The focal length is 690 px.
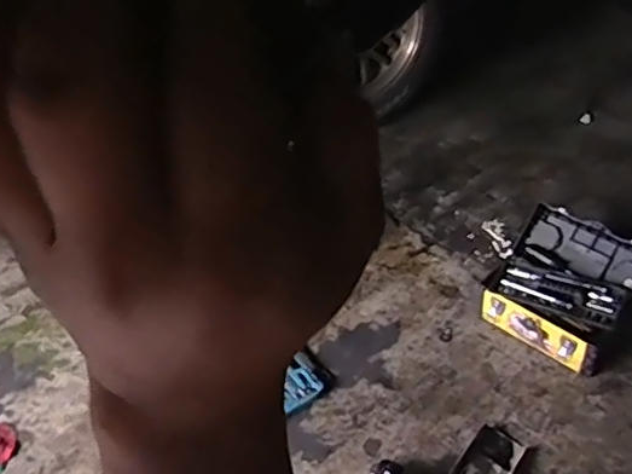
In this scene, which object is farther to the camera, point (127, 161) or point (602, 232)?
point (602, 232)

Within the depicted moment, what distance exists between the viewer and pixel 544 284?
5.769 ft

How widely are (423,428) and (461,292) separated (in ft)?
1.553

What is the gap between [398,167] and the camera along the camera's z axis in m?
2.381

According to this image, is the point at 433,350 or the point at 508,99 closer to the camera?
the point at 433,350

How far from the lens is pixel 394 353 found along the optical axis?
181.8 centimetres

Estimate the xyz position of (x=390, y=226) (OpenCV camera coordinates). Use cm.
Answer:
(23.9, -3.2, 218.3)

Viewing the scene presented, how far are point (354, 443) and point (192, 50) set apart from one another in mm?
1590

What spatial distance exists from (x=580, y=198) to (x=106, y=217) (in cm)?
224.4

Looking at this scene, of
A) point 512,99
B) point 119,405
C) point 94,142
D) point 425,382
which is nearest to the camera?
point 94,142

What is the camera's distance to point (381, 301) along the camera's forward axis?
195.0 cm

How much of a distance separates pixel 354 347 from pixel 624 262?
0.744 m

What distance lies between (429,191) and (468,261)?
13.96 inches

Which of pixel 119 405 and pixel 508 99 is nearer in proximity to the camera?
pixel 119 405

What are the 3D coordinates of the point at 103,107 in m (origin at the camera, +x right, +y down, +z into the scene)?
(-0.042, -0.026, 0.140)

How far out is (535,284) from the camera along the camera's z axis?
69.79 inches

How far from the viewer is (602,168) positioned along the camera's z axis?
89.25 inches

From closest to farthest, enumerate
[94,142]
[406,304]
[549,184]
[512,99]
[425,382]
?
1. [94,142]
2. [425,382]
3. [406,304]
4. [549,184]
5. [512,99]

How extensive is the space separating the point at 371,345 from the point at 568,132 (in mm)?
1214

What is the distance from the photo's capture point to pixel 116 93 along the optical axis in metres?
0.141

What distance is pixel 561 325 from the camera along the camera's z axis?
5.509 feet

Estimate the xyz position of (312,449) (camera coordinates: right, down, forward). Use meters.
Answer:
(-0.008, 0.507, 1.634)

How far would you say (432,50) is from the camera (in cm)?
253.3
